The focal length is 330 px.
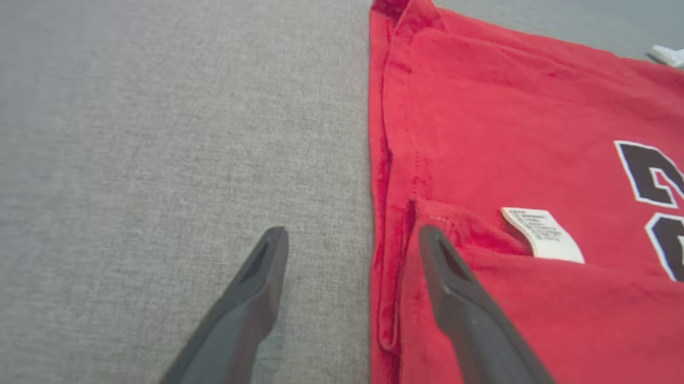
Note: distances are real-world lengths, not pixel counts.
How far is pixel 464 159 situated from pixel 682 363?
13.2 cm

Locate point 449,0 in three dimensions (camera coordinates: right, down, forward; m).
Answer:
(0.093, -0.166, 0.287)

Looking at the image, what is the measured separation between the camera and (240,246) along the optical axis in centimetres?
13.0

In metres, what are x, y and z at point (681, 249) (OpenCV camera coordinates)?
(0.177, 0.030, 0.154)

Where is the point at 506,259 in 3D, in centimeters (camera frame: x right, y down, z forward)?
(6.6, 2.7, 12.7)

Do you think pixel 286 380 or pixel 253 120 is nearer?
pixel 286 380

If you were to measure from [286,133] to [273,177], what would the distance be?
0.027 metres

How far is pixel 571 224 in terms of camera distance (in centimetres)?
15.5

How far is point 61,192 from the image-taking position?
135 mm

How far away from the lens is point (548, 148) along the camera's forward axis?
0.599 ft

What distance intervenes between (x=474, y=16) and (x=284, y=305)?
0.276 meters

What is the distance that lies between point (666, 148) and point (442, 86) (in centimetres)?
15.6

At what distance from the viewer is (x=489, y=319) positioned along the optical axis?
0.225ft

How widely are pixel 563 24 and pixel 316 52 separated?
0.249 metres

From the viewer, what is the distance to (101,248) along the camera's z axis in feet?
0.409

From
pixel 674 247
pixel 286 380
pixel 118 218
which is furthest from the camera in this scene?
pixel 674 247

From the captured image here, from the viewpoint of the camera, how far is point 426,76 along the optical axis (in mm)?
202

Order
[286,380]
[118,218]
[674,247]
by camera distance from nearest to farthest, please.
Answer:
[286,380] < [118,218] < [674,247]

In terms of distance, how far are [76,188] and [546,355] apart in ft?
0.653

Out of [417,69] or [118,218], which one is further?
[417,69]

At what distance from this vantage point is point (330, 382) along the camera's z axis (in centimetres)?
11.0

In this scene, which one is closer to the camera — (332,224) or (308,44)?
(332,224)

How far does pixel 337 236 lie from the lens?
0.138 metres
